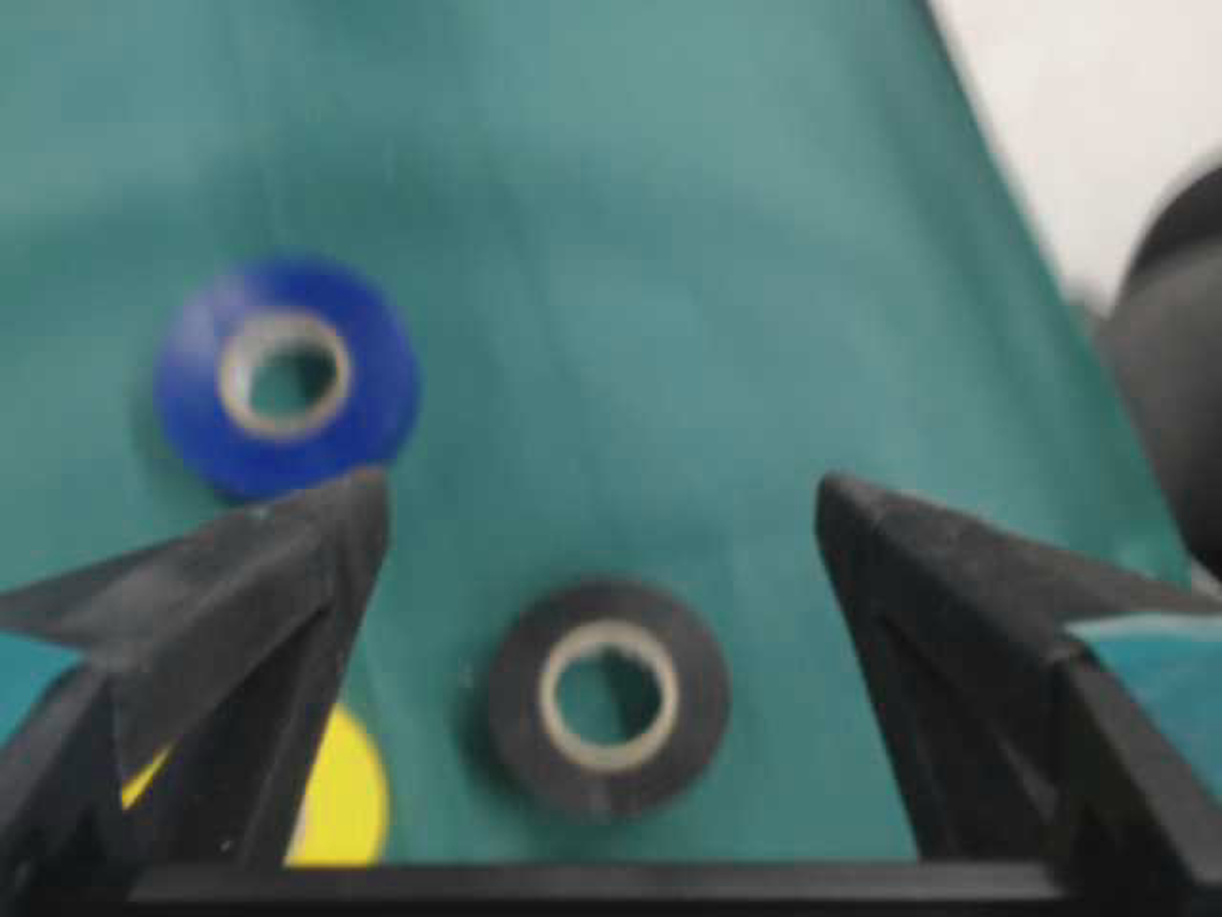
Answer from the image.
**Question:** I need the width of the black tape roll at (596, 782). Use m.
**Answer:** 0.066 m

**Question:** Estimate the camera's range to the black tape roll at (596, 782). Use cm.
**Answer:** That's 32.9 cm.

